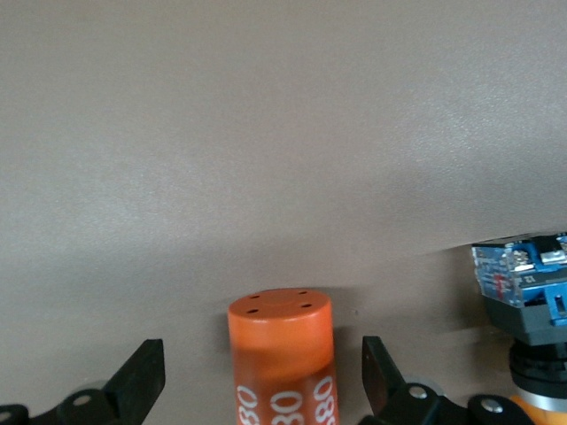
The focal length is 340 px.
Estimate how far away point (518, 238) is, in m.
0.149
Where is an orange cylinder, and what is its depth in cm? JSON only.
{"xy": [280, 328], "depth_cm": 13.1}
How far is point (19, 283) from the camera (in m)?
0.186
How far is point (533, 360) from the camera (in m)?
0.137
